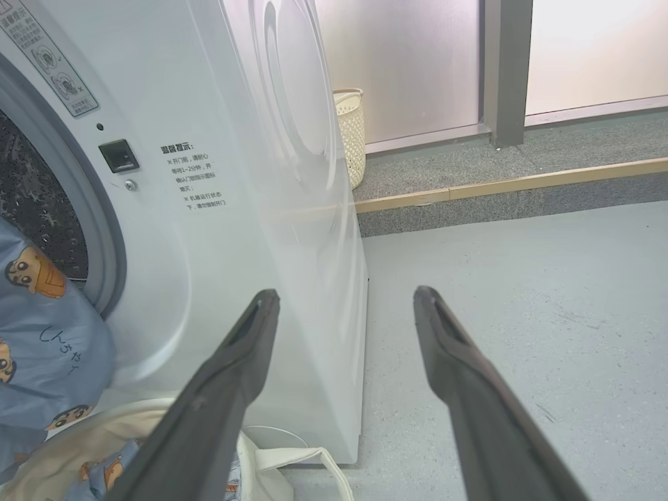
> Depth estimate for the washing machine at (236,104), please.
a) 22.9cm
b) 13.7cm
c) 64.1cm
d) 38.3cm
a) 22.9cm
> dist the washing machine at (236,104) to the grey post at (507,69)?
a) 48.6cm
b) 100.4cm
b) 100.4cm
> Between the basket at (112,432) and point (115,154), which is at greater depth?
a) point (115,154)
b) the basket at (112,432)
b) the basket at (112,432)
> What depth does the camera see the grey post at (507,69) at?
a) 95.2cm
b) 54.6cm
a) 95.2cm
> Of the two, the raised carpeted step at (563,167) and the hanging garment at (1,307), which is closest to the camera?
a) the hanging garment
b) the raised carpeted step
a) the hanging garment
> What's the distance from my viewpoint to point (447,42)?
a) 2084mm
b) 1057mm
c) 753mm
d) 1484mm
b) 1057mm
